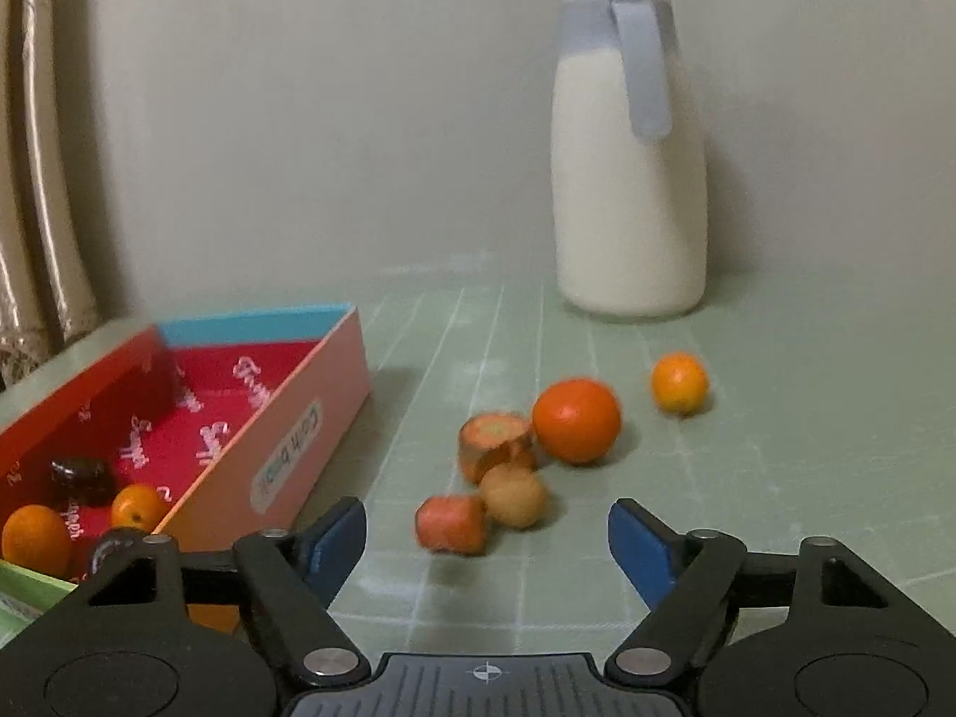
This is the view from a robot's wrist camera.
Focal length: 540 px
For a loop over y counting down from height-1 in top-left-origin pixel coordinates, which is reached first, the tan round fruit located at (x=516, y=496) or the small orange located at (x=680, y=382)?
The tan round fruit
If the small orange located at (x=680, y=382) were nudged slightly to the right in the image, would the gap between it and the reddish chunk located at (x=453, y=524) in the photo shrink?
No
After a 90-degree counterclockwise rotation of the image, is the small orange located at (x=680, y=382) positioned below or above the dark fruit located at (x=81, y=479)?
Above
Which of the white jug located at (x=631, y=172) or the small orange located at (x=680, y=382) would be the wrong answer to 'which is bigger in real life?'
The small orange
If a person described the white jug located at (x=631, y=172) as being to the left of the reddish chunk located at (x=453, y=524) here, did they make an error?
Yes
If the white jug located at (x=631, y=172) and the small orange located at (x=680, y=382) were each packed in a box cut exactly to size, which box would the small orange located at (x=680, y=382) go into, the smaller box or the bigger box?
The smaller box
